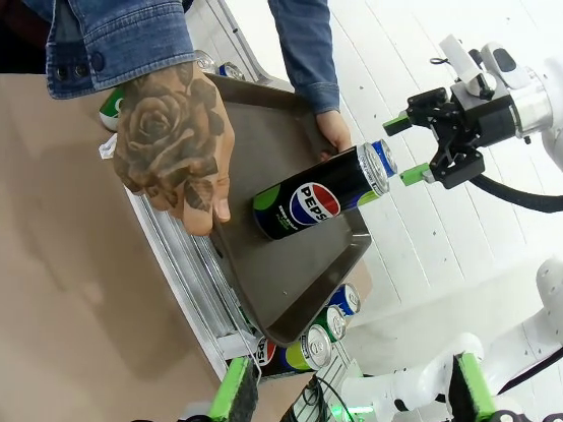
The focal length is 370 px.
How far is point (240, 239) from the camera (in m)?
0.38
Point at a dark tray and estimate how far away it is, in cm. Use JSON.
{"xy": [285, 280], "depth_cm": 43.2}
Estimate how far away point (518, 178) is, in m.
1.50
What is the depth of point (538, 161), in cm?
144.2
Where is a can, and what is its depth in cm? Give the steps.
Pixel: (327, 188)
Opposite edges: (256, 221), (383, 164)
Span in the image = sqrt((383 - 256)^2 + (221 - 164)^2) = 139 px
Real span: about 15.3 cm
Depth = focal length * real span / span in the image = 370 * 15.3 / 139 = 40.7 cm
